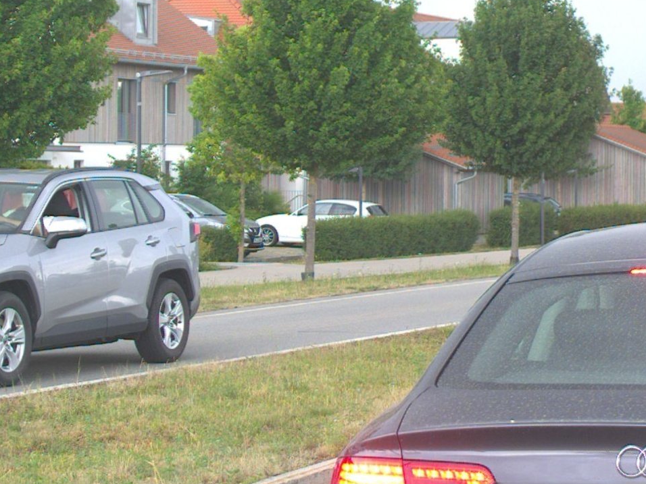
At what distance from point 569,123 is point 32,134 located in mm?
23612

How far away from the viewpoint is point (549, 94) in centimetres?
5192

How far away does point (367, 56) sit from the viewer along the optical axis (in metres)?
41.3

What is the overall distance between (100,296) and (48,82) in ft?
40.6

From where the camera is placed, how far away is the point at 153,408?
569 inches

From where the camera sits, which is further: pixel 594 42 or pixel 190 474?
pixel 594 42

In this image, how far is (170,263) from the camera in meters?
19.4

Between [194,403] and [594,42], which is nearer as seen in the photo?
[194,403]

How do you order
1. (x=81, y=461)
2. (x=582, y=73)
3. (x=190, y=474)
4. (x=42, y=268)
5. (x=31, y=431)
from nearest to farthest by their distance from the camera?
(x=190, y=474), (x=81, y=461), (x=31, y=431), (x=42, y=268), (x=582, y=73)

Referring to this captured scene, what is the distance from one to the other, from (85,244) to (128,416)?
14.2 feet

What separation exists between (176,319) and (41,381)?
6.64 feet

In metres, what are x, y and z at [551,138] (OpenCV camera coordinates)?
(5.12, -2.32, 52.07)

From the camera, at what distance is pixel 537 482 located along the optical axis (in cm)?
476

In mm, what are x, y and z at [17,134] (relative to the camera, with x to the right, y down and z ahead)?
(-4021, -1411, 30447)

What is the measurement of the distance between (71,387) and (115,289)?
1351mm

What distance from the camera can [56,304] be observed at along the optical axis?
17.6 metres

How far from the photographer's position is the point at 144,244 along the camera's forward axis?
61.7 ft

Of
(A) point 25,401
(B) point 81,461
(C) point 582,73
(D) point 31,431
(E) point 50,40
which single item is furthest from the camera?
(C) point 582,73

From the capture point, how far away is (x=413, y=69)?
4225 centimetres

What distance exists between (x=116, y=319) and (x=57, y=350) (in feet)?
2.70

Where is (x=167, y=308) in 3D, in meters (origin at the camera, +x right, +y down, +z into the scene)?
(-1.28, 0.54, 19.14)

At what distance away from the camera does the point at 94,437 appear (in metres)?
12.9

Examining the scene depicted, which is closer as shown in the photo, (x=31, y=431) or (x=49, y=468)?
(x=49, y=468)
